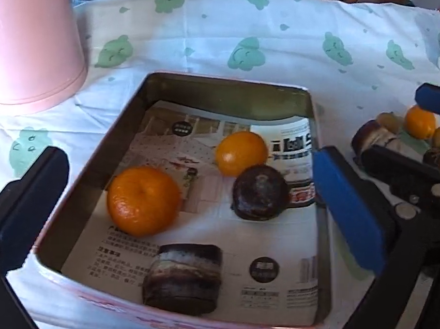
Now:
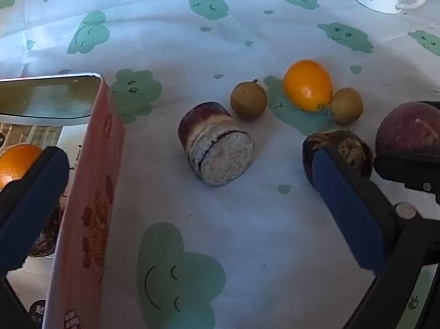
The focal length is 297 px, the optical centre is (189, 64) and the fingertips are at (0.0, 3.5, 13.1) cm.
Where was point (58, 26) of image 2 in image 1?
[216, 42]
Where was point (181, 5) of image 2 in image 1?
[318, 48]
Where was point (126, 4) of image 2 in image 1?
[275, 37]
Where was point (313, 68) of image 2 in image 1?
[425, 111]
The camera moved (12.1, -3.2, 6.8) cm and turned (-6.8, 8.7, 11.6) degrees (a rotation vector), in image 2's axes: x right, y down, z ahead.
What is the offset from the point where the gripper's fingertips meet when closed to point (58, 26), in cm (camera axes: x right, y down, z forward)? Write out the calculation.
Same point in image 1: (216, 42)
Lens distortion: too large to triangulate
Depth ≈ 32.5 cm
Right of the camera ≈ -15.6 cm
Down from the camera ≈ -4.6 cm
From the fingertips = (right, down, depth) − fingertips = (-15.6, -4.6, 32.5) − (0.0, 3.5, 13.1) = (-15.6, -8.1, 19.4) cm
Would the fingertips close on that exact spot? no
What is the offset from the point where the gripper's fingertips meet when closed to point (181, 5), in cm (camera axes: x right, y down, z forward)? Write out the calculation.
Same point in image 1: (318, 48)
Lens distortion: too large to triangulate
Depth ≈ 35.2 cm
Right of the camera = (x − centre x) × depth ÷ focal length = (181 − 189) × 35.2 ÷ 297 = -0.9 cm
Down from the camera = (y − centre y) × depth ÷ focal length = (5 − 64) × 35.2 ÷ 297 = -7.0 cm
From the fingertips = (right, down, depth) − fingertips = (-0.9, -7.0, 35.2) − (0.0, 3.5, 13.1) = (-0.9, -10.5, 22.1) cm
Would the fingertips close on that exact spot? no
